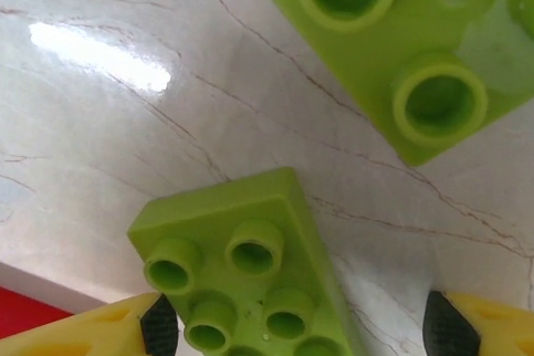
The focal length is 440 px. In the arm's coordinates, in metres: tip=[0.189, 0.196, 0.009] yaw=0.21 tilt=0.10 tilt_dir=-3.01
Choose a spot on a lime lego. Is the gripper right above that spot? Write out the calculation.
Lime lego: pixel (267, 304)
Going straight down, the gripper lands at: (300, 314)
Gap right in the picture ~ -0.004 m
Gap up in the picture ~ 0.015 m
Picture right, in the arm's axes = (cos(yaw), sin(yaw)) = (cos(0.21), sin(0.21)) = (0.978, 0.208)
Picture up, in the arm's axes = (-sin(yaw), cos(yaw)) = (-0.208, 0.978)
Move = gap right * picture right + gap up * picture up = -0.004 * (0.978, 0.208) + 0.015 * (-0.208, 0.978) = (-0.007, 0.014) m
Target = tip + move = (0.189, 0.196) + (-0.007, 0.014) = (0.182, 0.210) m
Distance to move = sqrt((-0.007)**2 + 0.014**2) = 0.016 m
Lined up (within 0.02 m)? 0.016 < 0.02, so yes
